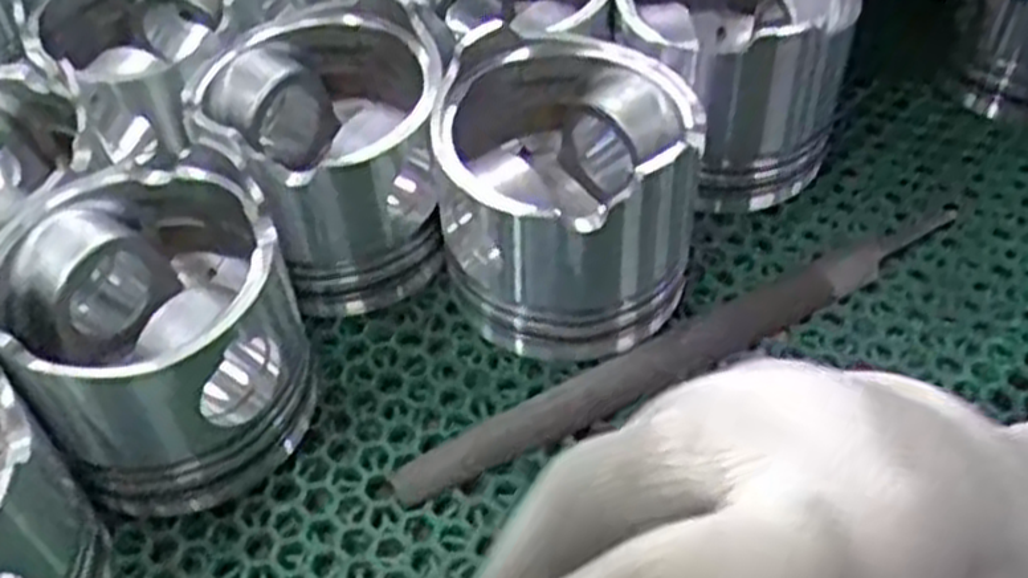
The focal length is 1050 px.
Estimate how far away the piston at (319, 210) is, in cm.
40.2
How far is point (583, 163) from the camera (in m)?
0.337
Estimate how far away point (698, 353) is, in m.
0.383
